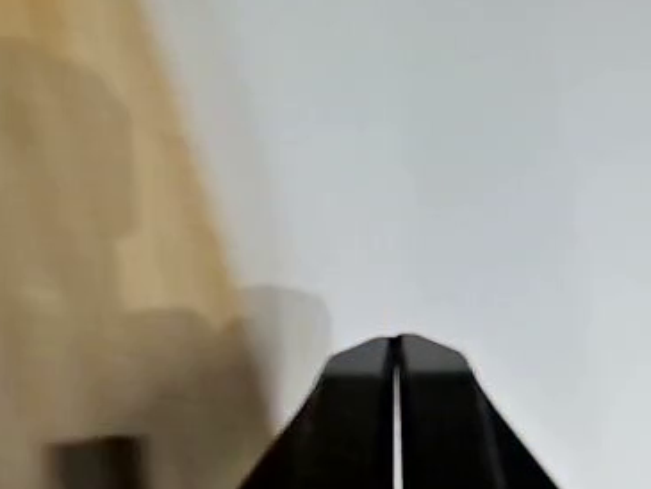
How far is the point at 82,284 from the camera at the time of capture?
4.35 inches

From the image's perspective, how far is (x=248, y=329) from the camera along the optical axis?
0.375ft

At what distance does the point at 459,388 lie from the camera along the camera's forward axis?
72 millimetres

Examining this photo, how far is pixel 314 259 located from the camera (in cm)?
12.2

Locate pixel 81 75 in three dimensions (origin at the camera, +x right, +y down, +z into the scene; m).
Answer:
(-0.049, -0.033, 0.122)

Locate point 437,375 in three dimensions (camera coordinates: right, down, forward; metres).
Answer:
(0.016, 0.019, 0.076)

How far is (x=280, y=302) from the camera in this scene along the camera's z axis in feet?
0.385

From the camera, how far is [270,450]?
68 mm

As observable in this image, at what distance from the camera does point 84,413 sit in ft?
0.338

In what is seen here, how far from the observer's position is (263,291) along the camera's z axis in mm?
117

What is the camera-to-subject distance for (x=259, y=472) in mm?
66
